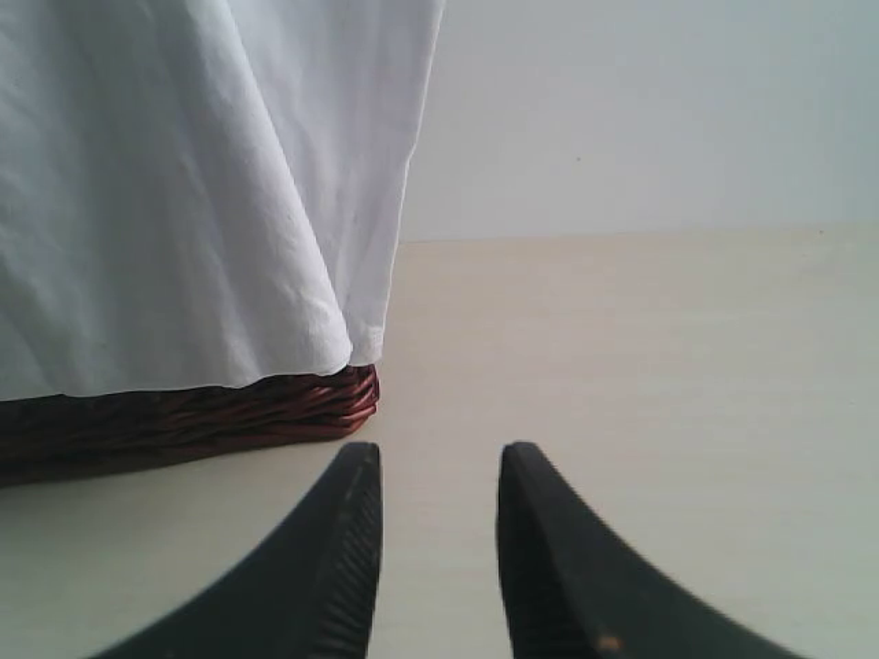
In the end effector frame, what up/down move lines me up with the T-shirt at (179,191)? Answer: Up 1.7 centimetres.
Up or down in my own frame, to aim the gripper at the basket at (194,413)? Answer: Down.
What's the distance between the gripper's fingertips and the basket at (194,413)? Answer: 32.8 centimetres.
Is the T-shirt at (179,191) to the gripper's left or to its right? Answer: Left.
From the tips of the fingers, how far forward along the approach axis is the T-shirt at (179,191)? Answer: 17.7 centimetres.
